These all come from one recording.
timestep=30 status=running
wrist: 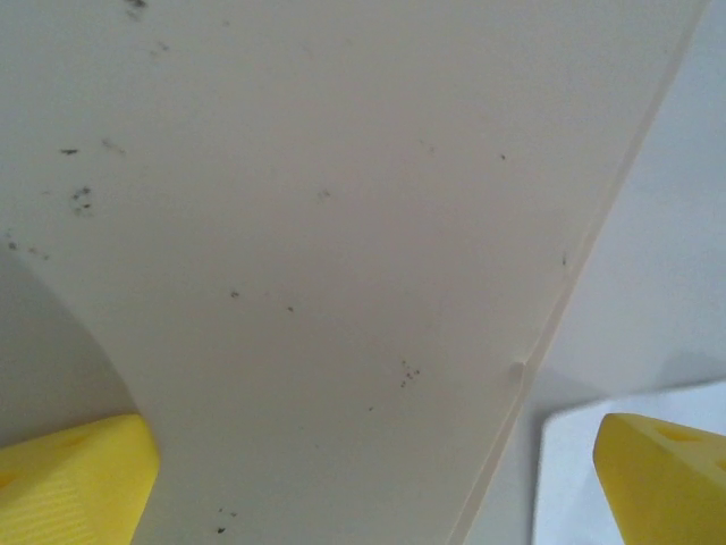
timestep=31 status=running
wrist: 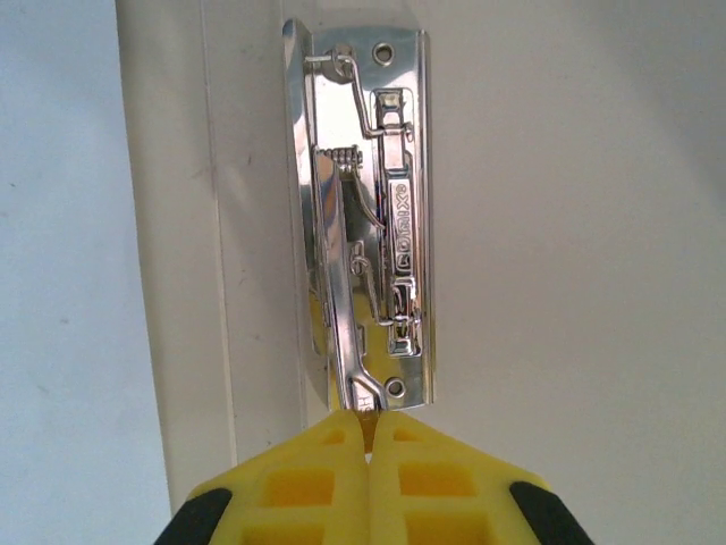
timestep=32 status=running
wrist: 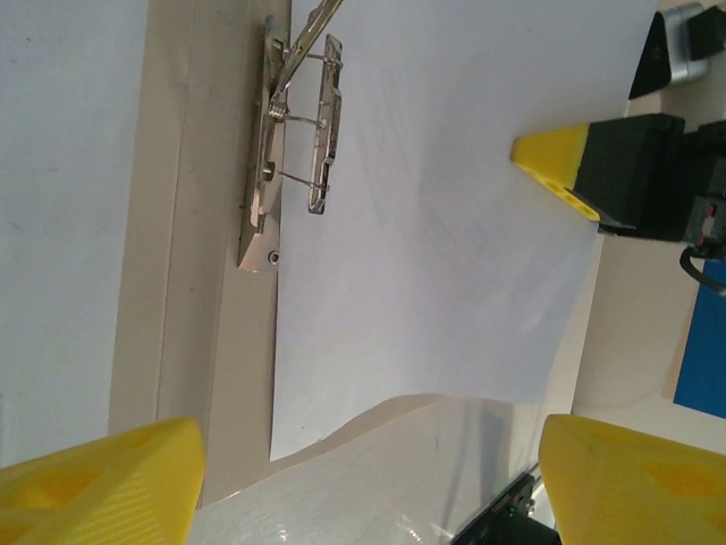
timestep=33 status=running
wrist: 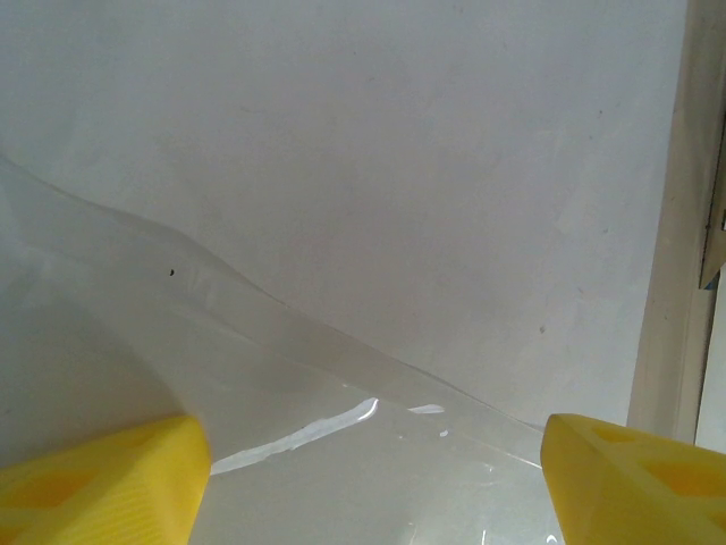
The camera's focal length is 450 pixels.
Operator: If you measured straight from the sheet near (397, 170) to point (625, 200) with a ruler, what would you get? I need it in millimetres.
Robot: 85 mm
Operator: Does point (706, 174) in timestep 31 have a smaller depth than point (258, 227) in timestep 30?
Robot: no
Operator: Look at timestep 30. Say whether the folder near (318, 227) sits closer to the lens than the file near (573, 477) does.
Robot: yes
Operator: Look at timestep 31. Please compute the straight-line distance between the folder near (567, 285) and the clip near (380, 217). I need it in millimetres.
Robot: 57 mm
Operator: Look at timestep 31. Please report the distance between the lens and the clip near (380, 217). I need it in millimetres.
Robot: 108 mm
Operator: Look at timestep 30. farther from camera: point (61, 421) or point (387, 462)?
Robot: point (387, 462)
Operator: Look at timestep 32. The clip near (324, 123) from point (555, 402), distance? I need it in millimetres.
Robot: 594 mm
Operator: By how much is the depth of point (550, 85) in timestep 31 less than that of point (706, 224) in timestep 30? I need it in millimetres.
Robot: 40 mm
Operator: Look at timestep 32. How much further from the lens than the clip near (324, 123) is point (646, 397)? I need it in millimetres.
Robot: 514 mm
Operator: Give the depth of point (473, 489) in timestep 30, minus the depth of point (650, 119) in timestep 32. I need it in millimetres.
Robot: -107 mm
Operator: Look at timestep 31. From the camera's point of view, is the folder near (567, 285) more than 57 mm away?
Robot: yes
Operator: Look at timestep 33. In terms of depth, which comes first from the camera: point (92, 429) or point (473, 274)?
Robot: point (92, 429)
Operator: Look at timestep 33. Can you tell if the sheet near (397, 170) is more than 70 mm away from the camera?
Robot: yes
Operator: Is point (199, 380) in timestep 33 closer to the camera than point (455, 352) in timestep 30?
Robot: yes
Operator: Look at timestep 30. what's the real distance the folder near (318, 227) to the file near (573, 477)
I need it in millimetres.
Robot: 114 mm
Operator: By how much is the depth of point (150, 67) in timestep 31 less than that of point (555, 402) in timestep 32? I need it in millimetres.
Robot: 523 mm
